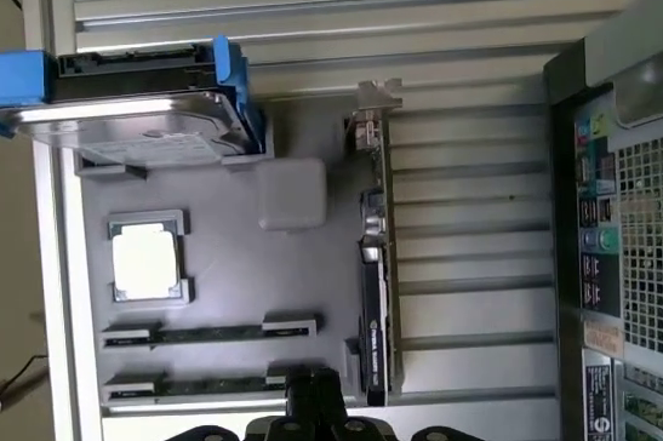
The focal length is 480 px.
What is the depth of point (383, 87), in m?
0.204
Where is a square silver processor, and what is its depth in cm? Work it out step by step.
Position in the image: (148, 280)
Edge pixels: (145, 212), (152, 307)
Apparent size = sqrt((152 - 145)^2 + (307 - 212)^2) = 95 px
Physical size: about 6.4 cm
Depth = focal length * physical size / apparent size = 480 * 6.4 / 95 = 32.3 cm
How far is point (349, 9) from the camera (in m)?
0.327
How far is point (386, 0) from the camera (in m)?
0.325
